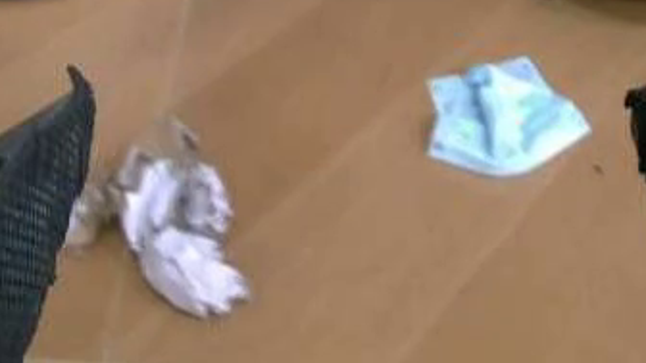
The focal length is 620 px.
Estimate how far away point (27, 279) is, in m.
0.091
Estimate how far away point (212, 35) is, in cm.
65.8
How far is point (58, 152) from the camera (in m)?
0.102
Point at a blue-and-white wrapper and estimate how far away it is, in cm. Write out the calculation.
Position in the image: (506, 112)
Edge pixels: (432, 131), (578, 105)
Size in pixels = sqrt((578 - 432)^2 + (131 - 105)^2) = 148 px
Actual size: about 14.8 cm
Depth = focal length * actual size / size in pixels = 620 * 14.8 / 148 = 62.0 cm
